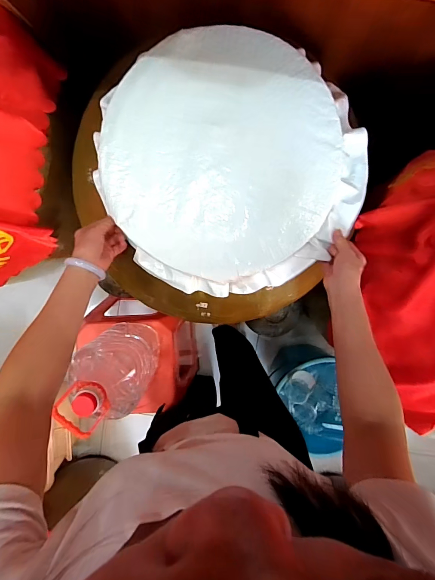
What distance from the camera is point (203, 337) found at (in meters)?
1.312

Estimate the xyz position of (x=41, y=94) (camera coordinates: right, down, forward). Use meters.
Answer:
(-0.319, -0.353, 0.582)

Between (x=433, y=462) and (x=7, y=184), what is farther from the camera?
(x=433, y=462)

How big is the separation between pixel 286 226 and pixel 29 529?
18.06 inches

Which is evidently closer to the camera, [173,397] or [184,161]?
[184,161]

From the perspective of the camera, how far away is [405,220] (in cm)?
58.5

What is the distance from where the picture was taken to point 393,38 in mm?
639

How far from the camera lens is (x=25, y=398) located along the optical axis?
1.225 feet

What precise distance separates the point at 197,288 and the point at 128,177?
8.48 inches

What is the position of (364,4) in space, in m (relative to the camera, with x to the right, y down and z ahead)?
(0.278, -0.541, 0.609)

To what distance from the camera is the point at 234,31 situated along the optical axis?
477 mm

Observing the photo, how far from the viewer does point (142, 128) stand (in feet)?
1.595

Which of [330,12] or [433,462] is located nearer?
[330,12]

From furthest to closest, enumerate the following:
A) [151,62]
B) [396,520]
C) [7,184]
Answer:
[7,184]
[151,62]
[396,520]

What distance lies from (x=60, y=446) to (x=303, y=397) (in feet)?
2.772

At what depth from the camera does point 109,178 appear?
499mm

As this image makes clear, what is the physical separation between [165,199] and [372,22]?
556mm

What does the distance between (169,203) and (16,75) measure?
36.7 centimetres

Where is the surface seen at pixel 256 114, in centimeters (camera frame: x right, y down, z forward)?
(6.0, -26.6, 48.9)

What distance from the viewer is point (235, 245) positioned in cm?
50.6

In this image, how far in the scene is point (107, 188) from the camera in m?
0.504

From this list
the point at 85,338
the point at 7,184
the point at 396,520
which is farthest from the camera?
the point at 85,338

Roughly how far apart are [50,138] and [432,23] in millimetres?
742
